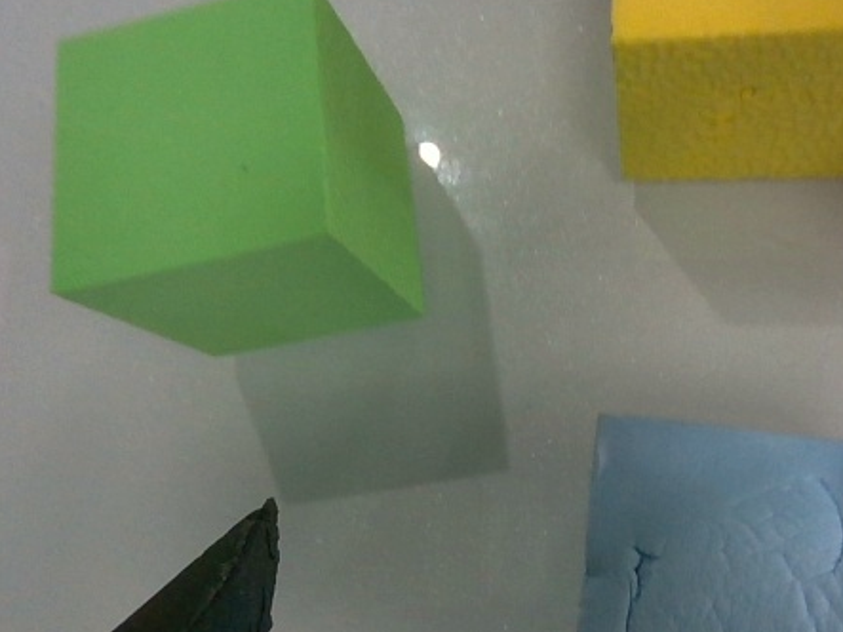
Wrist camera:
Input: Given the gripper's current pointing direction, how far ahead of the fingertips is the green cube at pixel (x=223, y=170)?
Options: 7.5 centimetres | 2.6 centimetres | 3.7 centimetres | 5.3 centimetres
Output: 7.5 centimetres
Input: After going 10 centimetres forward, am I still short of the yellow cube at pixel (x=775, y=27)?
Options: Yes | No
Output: No
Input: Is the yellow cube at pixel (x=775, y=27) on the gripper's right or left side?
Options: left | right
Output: right
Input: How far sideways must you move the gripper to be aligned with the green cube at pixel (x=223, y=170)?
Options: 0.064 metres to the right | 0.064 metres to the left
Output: 0.064 metres to the left
